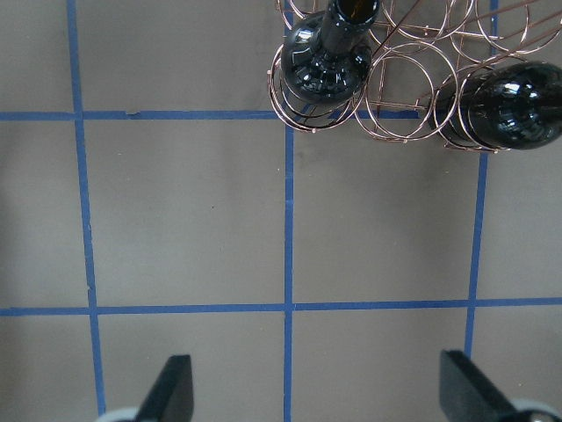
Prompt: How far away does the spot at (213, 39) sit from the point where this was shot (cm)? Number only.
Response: 46.1

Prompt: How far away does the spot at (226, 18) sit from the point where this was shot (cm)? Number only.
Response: 45.7

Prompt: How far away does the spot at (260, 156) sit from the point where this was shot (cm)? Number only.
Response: 48.5

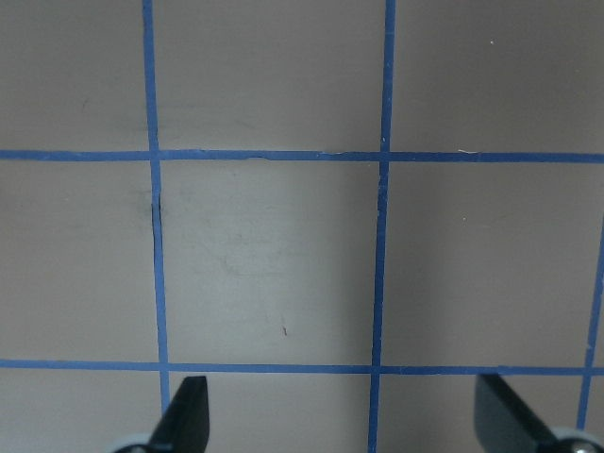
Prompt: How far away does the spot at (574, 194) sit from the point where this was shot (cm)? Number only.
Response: 45.9

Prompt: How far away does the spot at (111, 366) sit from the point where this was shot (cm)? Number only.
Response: 49.7

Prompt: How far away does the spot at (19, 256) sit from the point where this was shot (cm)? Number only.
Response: 47.6

